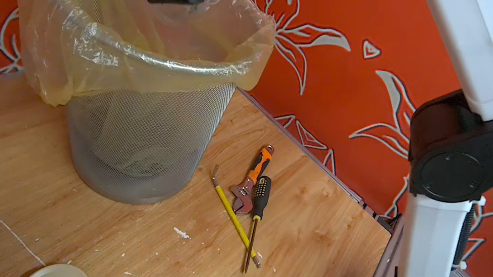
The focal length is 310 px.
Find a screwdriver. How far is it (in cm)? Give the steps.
Position in the image: (262, 186)
Endpoints: (244, 272), (265, 176)
Size in the image = √((265 - 244)² + (272 - 176)²) = 98 px
True size ≈ 18.2 cm
Depth = focal length · true size / size in the image = 310 · 18.2 / 98 = 57.6 cm
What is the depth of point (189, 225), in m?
0.517
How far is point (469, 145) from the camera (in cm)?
27.7
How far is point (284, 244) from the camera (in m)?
0.569
